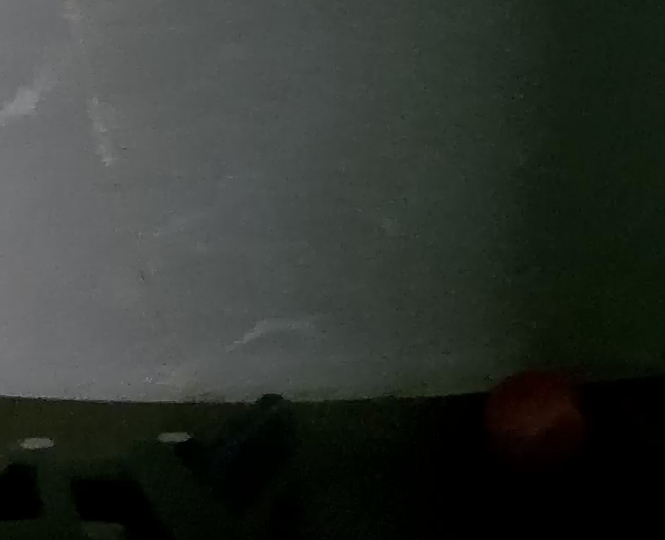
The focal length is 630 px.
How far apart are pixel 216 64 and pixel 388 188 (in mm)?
51

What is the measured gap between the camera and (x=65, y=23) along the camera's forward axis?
0.395ft

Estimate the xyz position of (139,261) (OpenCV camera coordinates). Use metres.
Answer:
(-0.053, -0.002, 0.165)

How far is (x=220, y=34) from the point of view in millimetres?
124

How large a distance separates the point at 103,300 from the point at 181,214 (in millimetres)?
42

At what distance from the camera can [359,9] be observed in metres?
0.120

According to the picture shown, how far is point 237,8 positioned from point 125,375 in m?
0.125

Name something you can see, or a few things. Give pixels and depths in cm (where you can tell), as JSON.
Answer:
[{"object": "small red fruit", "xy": [532, 412]}, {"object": "grey wall", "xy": [357, 88], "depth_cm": 13.2}]

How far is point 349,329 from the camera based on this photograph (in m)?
0.182

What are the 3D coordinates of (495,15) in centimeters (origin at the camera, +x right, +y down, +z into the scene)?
(3.2, -5.3, 11.9)

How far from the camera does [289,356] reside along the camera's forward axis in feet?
0.624

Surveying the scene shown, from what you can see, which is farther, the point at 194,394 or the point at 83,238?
the point at 194,394

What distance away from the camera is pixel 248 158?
144 mm

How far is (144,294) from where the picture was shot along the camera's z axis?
0.568 ft

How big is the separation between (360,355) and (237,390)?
43 millimetres

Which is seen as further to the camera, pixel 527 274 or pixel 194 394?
pixel 194 394

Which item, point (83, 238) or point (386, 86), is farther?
point (83, 238)

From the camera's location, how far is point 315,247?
0.162 m
